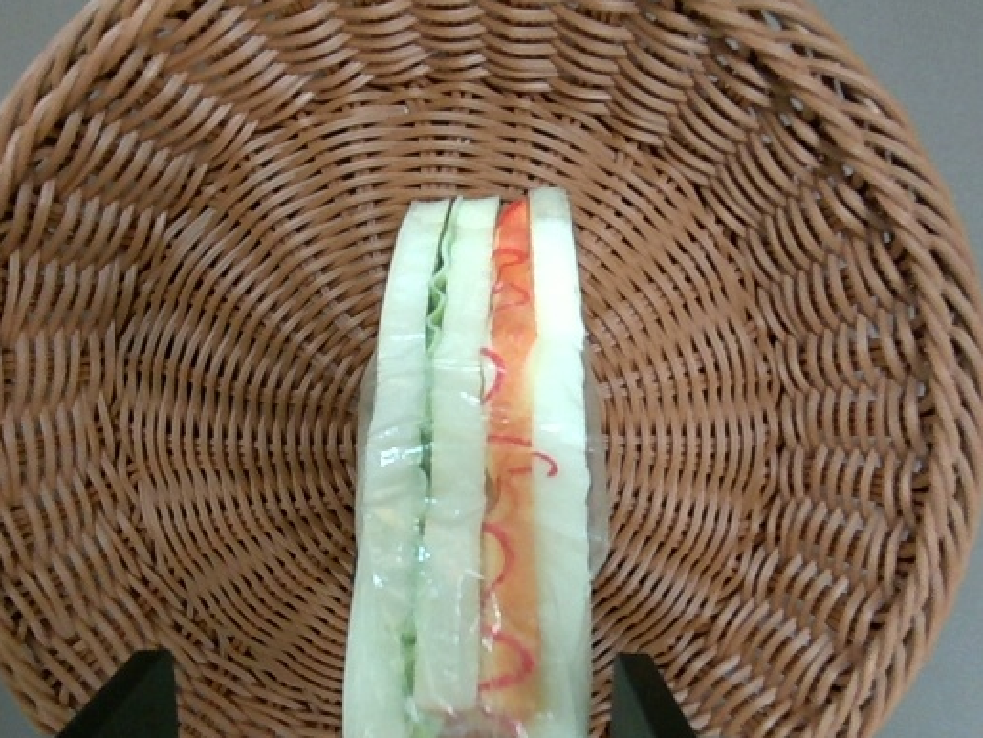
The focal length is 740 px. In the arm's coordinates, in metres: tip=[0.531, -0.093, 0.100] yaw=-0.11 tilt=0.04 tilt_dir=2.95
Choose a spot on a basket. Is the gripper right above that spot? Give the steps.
Basket: at (167, 236)
Spot straight below the gripper: (399, 664)
Offset right in the picture ≈ -0.081 m
Offset up in the picture ≈ 0.101 m
Picture right, in the arm's axes = (cos(yaw), sin(yaw)) = (cos(-0.11), sin(-0.11)) = (0.994, -0.110)
Picture up, in the arm's axes = (-sin(yaw), cos(yaw)) = (0.110, 0.994)
Move = offset right × picture right + offset up × picture up = -0.081 × (0.994, -0.110) + 0.101 × (0.110, 0.994) = (-0.069, 0.109) m
Target = tip + move = (0.531, -0.093) + (-0.069, 0.109) = (0.462, 0.016) m
Distance to move = √((-0.069)² + 0.109²) = 0.129 m
Lined up (within 0.02 m)? 0.129 ≥ 0.02, so no
